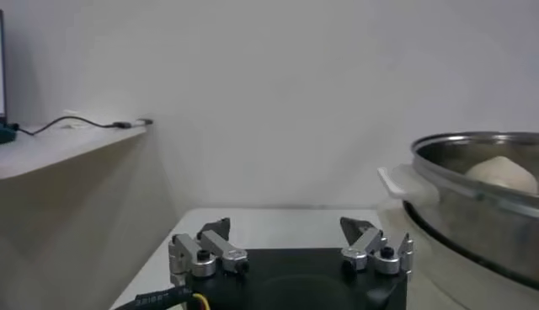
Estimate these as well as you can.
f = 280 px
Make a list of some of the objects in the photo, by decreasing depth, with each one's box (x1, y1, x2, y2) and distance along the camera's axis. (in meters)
- white electric cooker: [378, 200, 539, 310]; 0.250 m
- metal steamer pot: [378, 132, 539, 290]; 0.220 m

